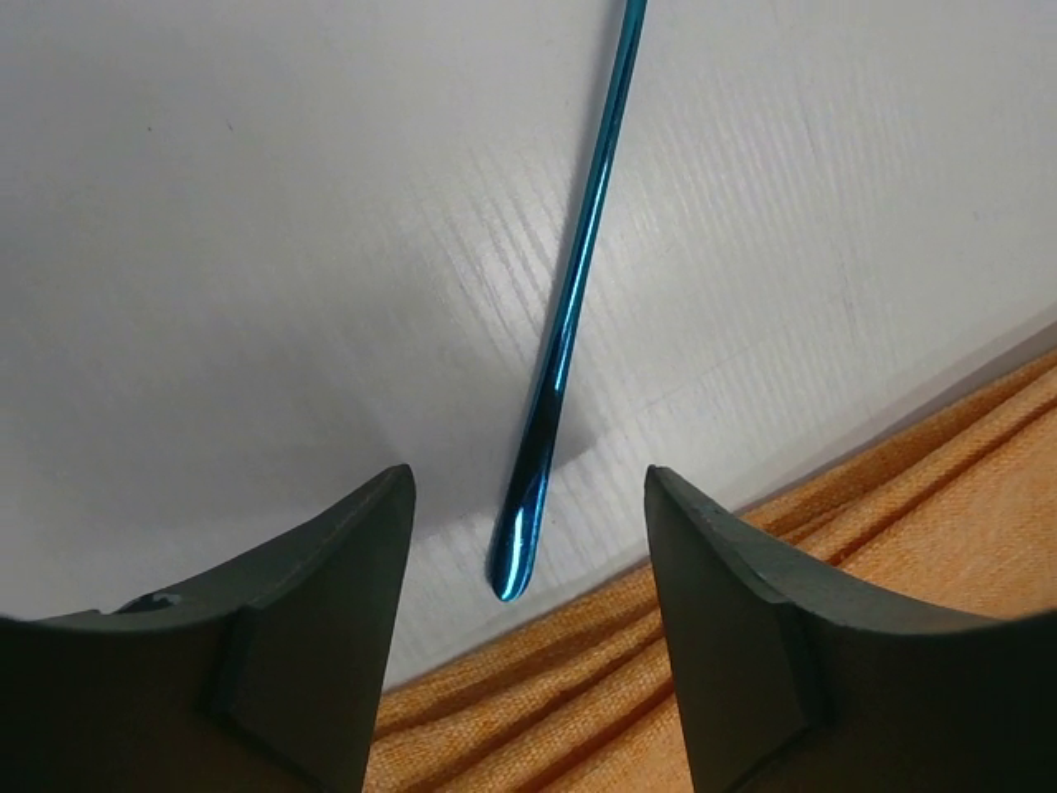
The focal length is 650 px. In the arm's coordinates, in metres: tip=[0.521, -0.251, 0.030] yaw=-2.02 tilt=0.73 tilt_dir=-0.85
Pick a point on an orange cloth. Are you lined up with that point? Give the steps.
Orange cloth: pixel (942, 516)
Where the gripper would land, going straight down: (511, 467)
Gap right in the image ≈ 0.123 m
Gap up in the image ≈ -0.023 m
Image right, in the arm's axes = (cos(yaw), sin(yaw)) = (cos(-2.02), sin(-2.02)) = (-0.434, -0.901)
Image up, in the arm's axes = (-sin(yaw), cos(yaw)) = (0.901, -0.434)
Move = gap right * image right + gap up * image up = 0.123 * (-0.434, -0.901) + (-0.023) * (0.901, -0.434) = (-0.074, -0.101) m
Target = tip + move = (0.521, -0.251) + (-0.074, -0.101) = (0.447, -0.352) m
Length of the move = sqrt((-0.074)^2 + (-0.101)^2) = 0.125 m
Lined up (within 0.02 m)? 0.125 >= 0.02, so no
